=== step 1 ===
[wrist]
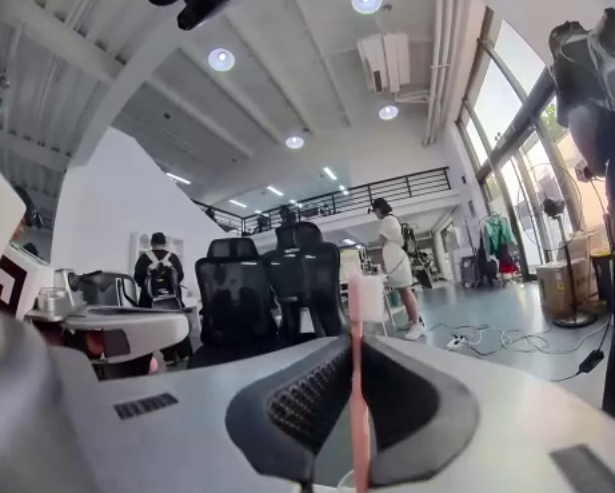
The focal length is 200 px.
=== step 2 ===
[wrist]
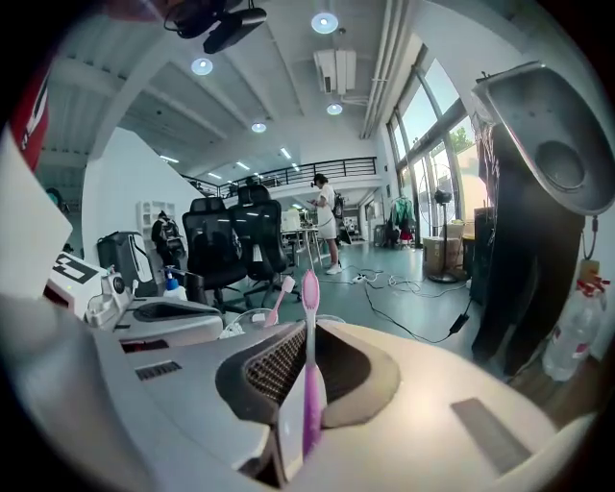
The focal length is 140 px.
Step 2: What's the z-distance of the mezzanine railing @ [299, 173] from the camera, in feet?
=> 19.9 ft or so.
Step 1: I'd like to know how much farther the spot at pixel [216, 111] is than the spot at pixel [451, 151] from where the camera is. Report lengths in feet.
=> Close to 4.0 ft.
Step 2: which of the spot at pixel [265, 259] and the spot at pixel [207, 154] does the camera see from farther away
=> My answer is the spot at pixel [207, 154].
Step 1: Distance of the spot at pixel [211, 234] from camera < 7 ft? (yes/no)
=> no
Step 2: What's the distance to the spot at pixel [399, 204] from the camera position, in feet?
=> That's 12.1 ft.
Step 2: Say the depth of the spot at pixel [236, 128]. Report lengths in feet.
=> The camera is 17.8 ft from the spot at pixel [236, 128].
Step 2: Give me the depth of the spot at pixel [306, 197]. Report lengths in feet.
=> 21.7 ft.
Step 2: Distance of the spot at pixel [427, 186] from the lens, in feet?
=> It's about 9.4 ft away.
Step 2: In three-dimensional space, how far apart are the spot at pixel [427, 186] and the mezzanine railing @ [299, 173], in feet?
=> I'd say 16.5 ft.
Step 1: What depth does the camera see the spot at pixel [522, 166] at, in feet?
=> It's roughly 6.7 ft from the lens.
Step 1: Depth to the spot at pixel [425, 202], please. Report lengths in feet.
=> 17.6 ft, roughly.
